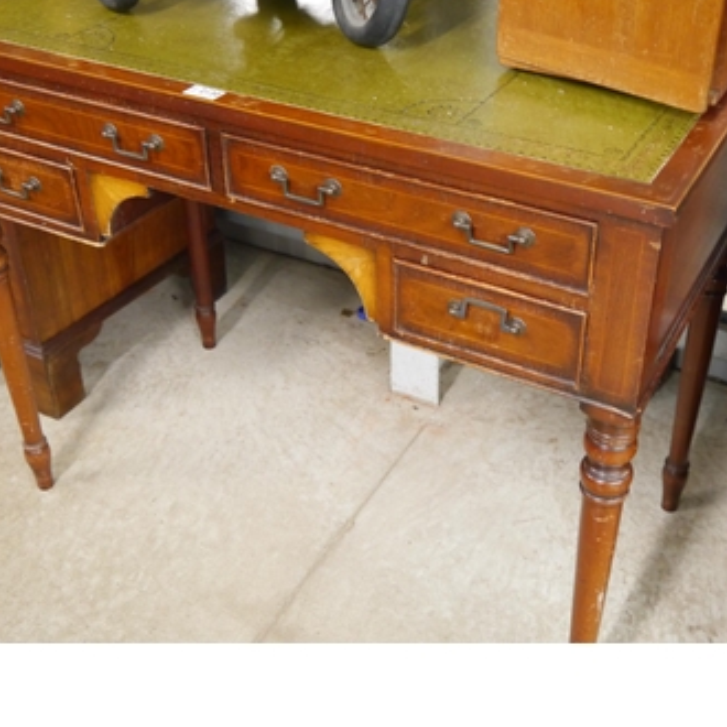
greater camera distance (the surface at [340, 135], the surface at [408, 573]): The surface at [408, 573].
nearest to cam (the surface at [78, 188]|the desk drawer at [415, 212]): The desk drawer at [415, 212].
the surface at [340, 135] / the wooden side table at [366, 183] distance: 0.2 ft.
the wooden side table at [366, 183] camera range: 6.5 ft.
